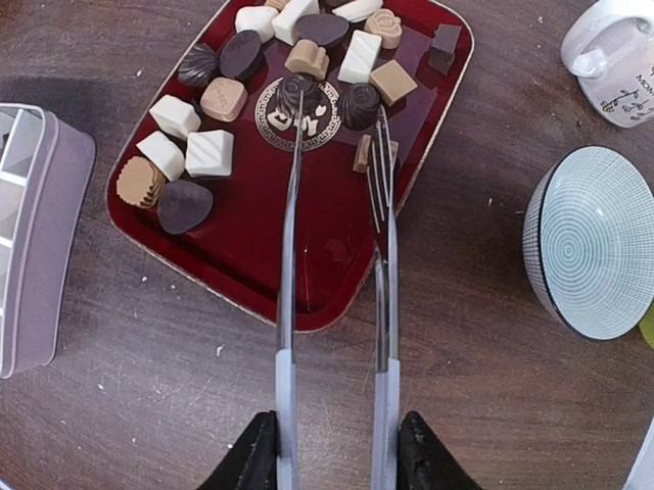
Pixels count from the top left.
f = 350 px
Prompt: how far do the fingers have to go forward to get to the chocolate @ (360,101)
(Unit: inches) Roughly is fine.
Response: 6 in in the pointing direction.

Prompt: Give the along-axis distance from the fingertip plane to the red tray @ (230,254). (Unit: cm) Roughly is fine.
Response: It's 12 cm.

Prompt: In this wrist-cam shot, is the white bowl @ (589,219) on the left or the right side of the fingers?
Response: Right, I think.

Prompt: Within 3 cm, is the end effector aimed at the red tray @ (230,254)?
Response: No.

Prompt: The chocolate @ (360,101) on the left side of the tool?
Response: No.

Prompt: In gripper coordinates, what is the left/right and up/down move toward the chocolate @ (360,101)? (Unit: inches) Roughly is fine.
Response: The in-plane displacement from the gripper axis to the chocolate @ (360,101) amounts to 1 in to the right and 3 in up.

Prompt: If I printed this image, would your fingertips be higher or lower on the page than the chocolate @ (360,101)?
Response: In the image, the fingertips appear lower than the chocolate @ (360,101).

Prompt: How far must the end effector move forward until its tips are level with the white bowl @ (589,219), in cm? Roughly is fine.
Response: 12 cm from the fingertips.

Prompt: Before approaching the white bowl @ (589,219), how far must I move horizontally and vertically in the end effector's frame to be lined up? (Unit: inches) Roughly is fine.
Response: It's 7 in to the right and 1 in up.

